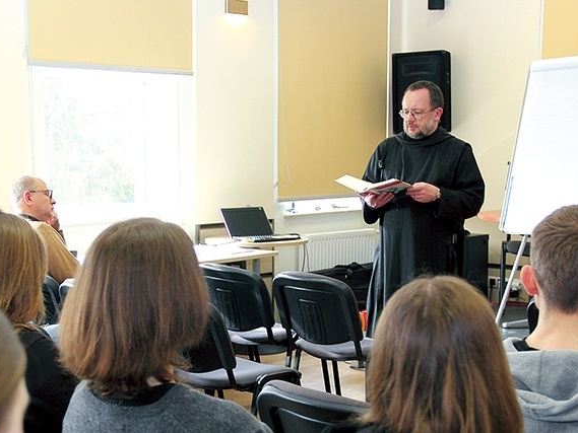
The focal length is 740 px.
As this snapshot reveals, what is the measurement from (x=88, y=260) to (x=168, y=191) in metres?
4.31

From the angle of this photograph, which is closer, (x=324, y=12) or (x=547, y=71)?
(x=547, y=71)

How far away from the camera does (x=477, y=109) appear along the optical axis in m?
6.78

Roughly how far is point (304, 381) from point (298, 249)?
1.85 meters

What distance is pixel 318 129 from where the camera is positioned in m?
6.40

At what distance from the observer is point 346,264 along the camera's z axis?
6.62 m

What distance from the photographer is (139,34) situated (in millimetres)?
5163

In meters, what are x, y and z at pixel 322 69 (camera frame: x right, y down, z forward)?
(0.29, -1.27, 6.40)

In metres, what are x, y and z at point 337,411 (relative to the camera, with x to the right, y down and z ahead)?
(0.11, 0.44, 1.68)

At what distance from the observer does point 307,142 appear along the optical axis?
6319 mm

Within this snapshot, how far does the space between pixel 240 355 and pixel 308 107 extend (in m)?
2.30

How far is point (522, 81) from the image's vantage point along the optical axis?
21.2ft

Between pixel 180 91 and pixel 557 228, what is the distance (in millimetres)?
4152

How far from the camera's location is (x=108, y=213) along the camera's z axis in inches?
214

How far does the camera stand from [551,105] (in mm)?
3742

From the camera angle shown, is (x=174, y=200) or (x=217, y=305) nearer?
(x=217, y=305)

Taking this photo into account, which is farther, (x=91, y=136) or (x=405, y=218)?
(x=91, y=136)

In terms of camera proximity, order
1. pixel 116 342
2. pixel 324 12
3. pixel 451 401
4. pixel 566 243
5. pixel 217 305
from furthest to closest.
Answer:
pixel 324 12, pixel 217 305, pixel 566 243, pixel 116 342, pixel 451 401

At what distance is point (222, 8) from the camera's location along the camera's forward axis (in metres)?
5.57

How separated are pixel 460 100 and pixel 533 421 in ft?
18.6

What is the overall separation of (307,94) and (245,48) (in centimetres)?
79

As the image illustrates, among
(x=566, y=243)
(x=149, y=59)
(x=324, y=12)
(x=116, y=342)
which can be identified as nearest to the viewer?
(x=116, y=342)

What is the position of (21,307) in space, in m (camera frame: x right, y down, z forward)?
(-0.63, 0.22, 1.76)
